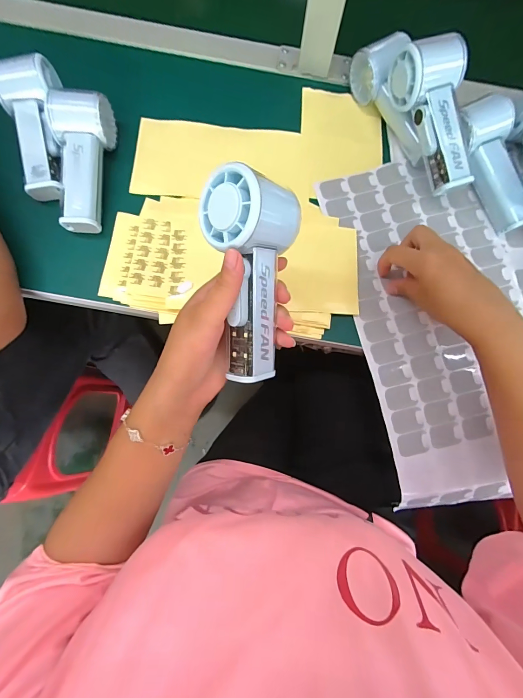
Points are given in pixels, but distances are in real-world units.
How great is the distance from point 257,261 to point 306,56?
356 millimetres

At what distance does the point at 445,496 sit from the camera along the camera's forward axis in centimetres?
36.7

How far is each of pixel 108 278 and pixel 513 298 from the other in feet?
1.540

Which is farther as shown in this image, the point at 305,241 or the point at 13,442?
the point at 13,442

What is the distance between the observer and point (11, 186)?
0.387 meters

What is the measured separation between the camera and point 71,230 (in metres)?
0.377

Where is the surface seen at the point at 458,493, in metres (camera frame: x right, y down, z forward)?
(0.222, 0.163, 0.368)

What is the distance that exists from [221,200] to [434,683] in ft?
1.001

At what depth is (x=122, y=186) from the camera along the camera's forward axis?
0.393 m

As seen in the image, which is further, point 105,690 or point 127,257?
point 127,257

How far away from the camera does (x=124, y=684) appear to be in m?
0.169

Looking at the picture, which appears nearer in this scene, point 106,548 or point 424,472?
point 106,548

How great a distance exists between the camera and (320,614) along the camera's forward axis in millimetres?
204

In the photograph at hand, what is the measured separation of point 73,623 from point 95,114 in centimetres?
46.7

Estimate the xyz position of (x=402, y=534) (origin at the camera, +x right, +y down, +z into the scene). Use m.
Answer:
(0.191, 0.250, 0.440)

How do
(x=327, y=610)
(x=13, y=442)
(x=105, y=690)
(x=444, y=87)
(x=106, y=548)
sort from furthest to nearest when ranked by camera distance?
(x=13, y=442) → (x=444, y=87) → (x=106, y=548) → (x=327, y=610) → (x=105, y=690)

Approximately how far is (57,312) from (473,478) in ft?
2.095

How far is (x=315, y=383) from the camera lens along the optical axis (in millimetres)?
535

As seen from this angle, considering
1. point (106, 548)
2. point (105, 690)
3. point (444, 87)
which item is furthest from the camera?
point (444, 87)

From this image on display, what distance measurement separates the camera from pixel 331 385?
52.4 cm

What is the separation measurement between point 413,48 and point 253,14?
1.278 metres

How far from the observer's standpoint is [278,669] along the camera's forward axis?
18.1 cm

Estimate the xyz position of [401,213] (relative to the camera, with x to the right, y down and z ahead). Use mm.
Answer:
(171, -166, 398)
